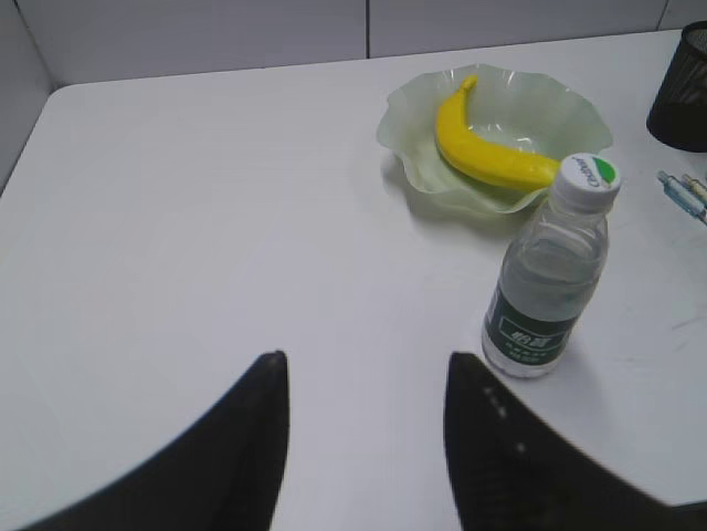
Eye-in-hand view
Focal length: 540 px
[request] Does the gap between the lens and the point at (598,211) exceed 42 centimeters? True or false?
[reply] False.
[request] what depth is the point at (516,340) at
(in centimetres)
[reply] About 35.1 centimeters.
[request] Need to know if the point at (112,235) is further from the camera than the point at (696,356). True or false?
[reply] True.
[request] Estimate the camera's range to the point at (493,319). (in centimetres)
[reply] About 36.2 centimeters.
